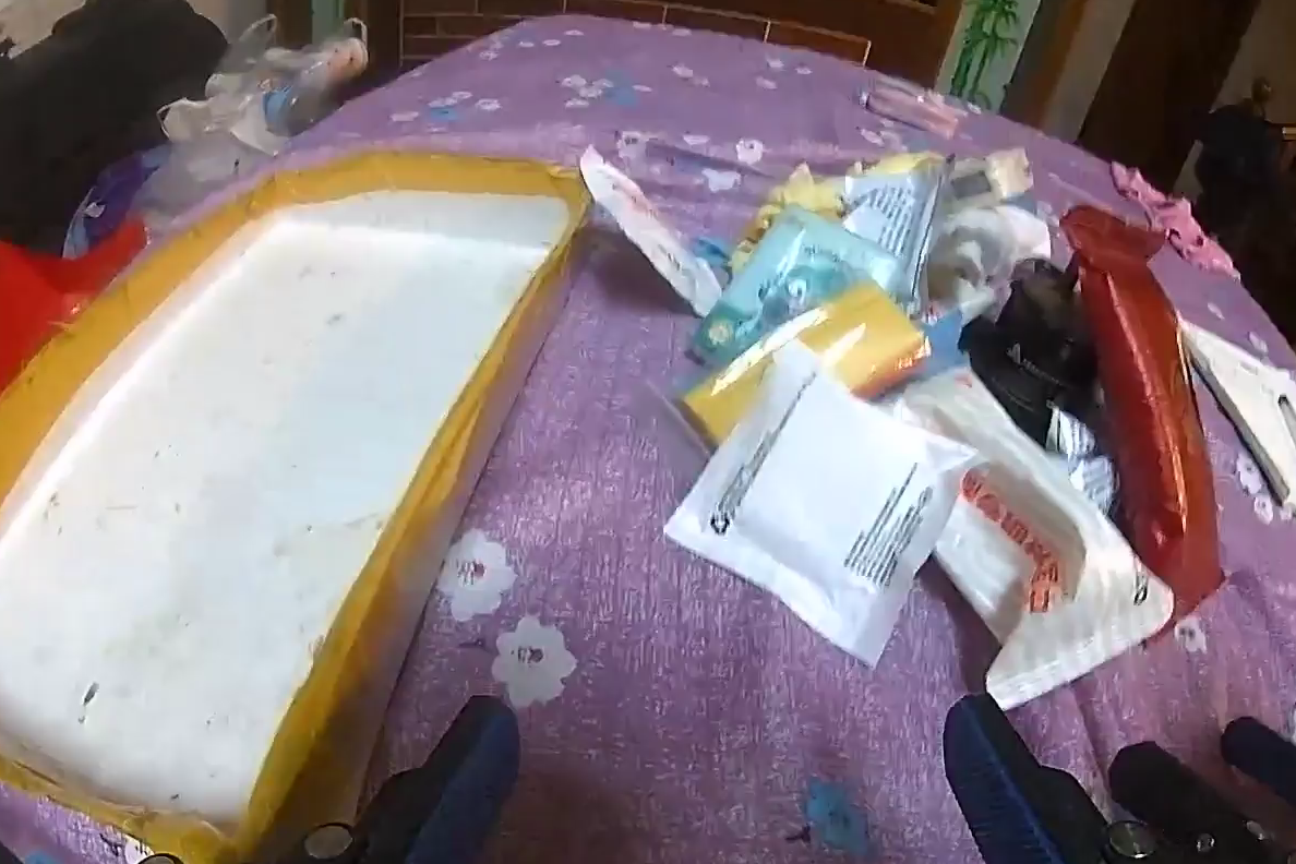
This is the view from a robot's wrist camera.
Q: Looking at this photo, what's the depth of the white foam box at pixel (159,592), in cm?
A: ~14.5cm.
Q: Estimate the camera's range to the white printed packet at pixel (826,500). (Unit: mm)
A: ~197mm.
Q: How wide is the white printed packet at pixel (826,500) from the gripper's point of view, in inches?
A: ~2.8in.
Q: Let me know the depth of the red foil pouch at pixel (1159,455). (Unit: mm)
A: ~208mm.
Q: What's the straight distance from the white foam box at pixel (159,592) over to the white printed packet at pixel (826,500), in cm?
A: ~20.5cm.
